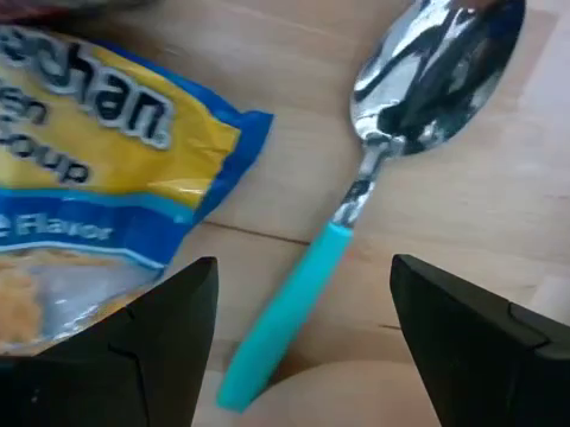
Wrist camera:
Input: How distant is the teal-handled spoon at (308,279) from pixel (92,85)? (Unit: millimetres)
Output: 98 millimeters.
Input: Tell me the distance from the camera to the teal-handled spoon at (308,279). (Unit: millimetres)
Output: 150 millimeters.
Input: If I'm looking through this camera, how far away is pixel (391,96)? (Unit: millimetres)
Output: 125 millimeters.
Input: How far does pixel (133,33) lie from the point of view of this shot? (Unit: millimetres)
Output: 118 millimeters.
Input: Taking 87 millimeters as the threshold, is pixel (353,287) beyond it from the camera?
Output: Yes.
